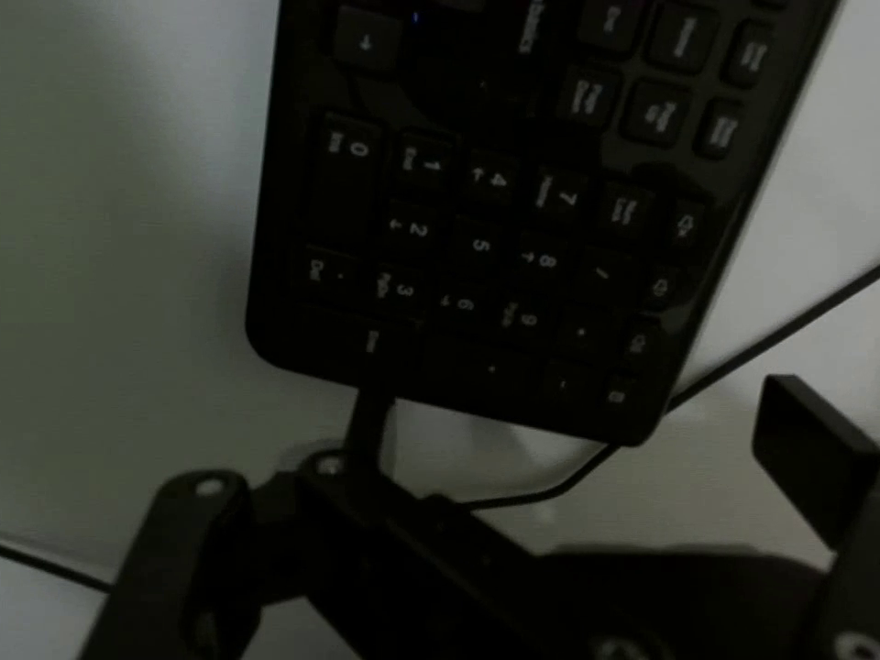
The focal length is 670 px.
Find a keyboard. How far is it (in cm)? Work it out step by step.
Location: (520, 143)
Opposite edges: (263, 170), (743, 224)
Apparent size = √((743 - 263)² + (224 - 170)²) = 483 px
Actual size ≈ 13.7 cm
Distance = focal length · actual size / apparent size = 670 · 13.7 / 483 = 19.0 cm
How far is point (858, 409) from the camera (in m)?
0.250
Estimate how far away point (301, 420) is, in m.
0.241
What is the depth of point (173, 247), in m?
0.210
